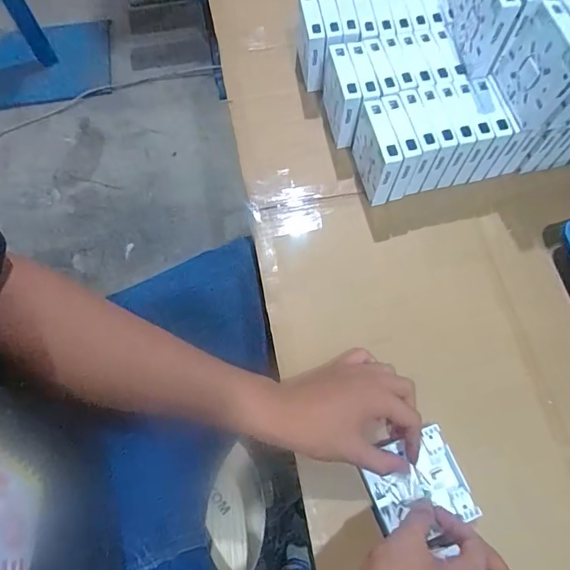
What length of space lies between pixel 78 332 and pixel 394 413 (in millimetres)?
280

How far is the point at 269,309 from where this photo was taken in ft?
1.726

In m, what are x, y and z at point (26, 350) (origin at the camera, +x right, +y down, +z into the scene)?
(-0.201, 0.051, 0.343)

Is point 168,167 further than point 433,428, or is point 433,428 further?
point 168,167

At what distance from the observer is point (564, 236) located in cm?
49.6

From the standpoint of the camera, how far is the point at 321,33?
540 mm

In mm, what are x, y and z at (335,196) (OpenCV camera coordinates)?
(63, -110, 553)

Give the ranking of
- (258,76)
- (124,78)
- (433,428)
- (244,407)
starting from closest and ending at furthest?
(244,407) < (433,428) < (258,76) < (124,78)

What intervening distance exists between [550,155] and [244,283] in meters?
0.395

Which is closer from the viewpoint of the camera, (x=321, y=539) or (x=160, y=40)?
(x=321, y=539)

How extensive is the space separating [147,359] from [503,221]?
17.08 inches

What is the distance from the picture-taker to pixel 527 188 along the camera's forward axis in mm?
545

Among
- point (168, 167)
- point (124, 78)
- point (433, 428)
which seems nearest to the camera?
point (433, 428)

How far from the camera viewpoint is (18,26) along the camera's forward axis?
162.4cm

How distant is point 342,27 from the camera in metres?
0.542

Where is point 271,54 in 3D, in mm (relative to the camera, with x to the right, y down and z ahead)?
(-20, -340, 652)

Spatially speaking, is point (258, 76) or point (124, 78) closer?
point (258, 76)

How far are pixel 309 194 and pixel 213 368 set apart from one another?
26.7cm

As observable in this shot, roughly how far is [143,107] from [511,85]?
141.4cm

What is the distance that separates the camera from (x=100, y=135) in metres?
1.543

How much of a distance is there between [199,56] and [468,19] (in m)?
1.431

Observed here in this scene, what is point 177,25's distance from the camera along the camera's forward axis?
167.0 cm

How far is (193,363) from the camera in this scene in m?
0.387
